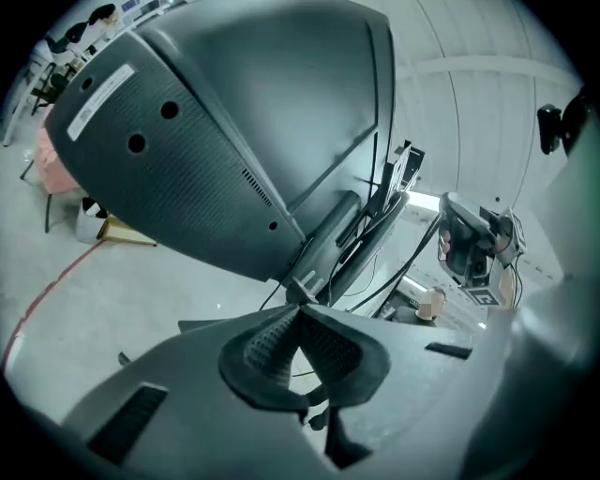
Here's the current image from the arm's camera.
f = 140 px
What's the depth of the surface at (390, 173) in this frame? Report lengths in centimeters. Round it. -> 28 cm
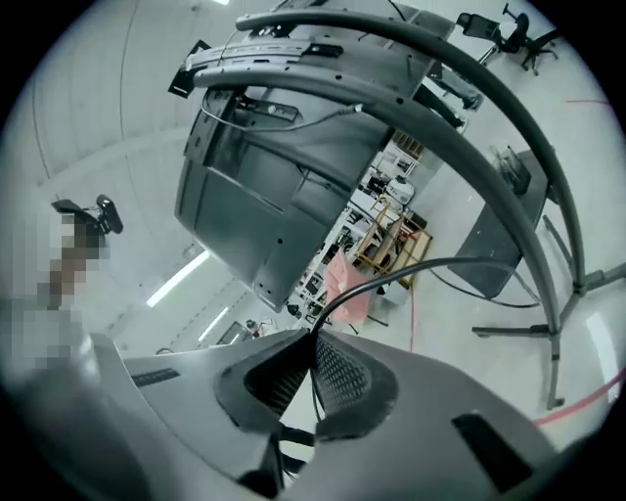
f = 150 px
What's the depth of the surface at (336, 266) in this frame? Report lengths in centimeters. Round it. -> 199 cm
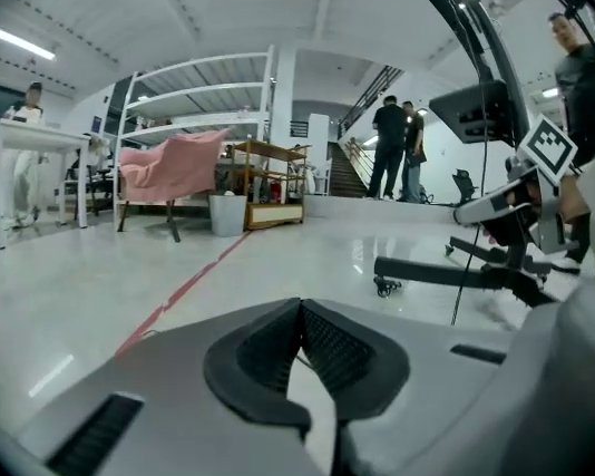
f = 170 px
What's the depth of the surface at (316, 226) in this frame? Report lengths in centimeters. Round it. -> 152 cm
